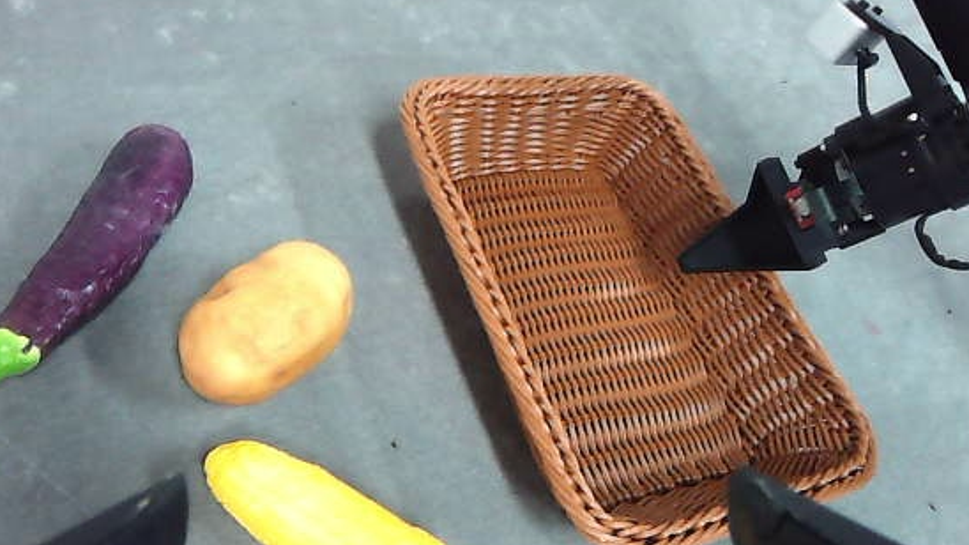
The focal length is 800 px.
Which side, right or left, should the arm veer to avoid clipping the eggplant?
right

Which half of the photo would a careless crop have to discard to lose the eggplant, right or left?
left

